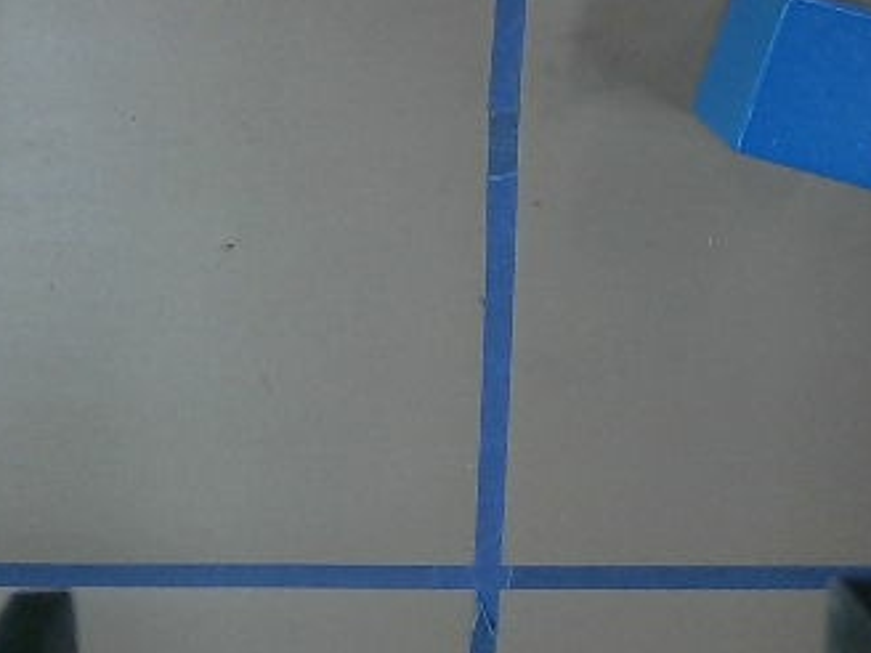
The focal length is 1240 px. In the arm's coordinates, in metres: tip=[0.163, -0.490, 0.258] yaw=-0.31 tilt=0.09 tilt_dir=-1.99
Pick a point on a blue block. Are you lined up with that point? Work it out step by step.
Blue block: pixel (816, 80)
Going straight down, the gripper lands at: (397, 184)
Gap right in the picture ≈ 0.120 m
Gap up in the picture ≈ 0.039 m
Picture right, in the arm's axes = (cos(yaw), sin(yaw)) = (cos(-0.31), sin(-0.31)) = (0.952, -0.305)
Picture up, in the arm's axes = (-sin(yaw), cos(yaw)) = (0.305, 0.952)
Move = gap right · picture right + gap up · picture up = 0.120 · (0.952, -0.305) + 0.039 · (0.305, 0.952) = (0.126, 0.001) m
Goal = tip + move = (0.163, -0.490) + (0.126, 0.001) = (0.289, -0.489) m
Distance to move = √(0.126² + 0.001²) = 0.126 m
Lined up (within 0.02 m)? 0.126 ≥ 0.02, so no
